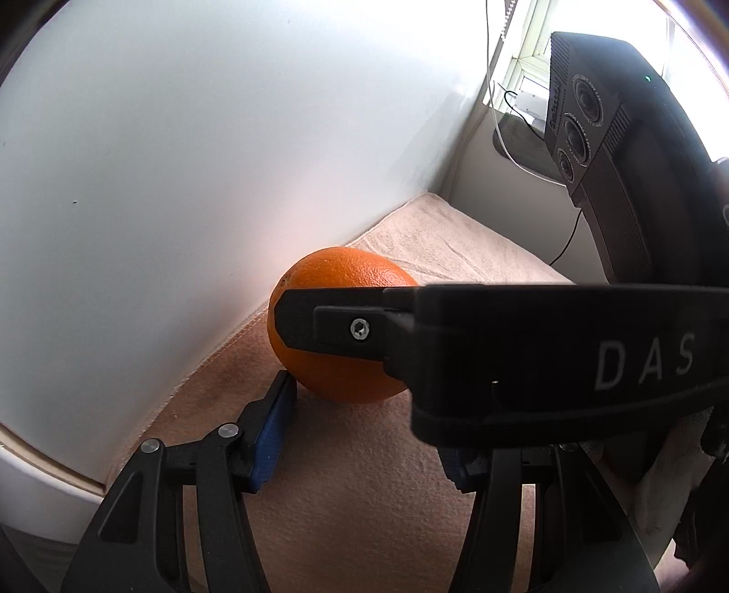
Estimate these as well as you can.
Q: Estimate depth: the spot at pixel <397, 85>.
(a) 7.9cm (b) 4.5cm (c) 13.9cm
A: (c) 13.9cm
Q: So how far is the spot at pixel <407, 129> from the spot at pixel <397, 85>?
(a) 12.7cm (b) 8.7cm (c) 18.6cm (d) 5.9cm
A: (d) 5.9cm
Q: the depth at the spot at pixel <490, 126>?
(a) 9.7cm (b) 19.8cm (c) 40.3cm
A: (c) 40.3cm
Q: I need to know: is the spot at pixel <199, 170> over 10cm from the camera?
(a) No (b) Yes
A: (a) No
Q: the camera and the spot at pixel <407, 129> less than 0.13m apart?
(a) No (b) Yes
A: (a) No
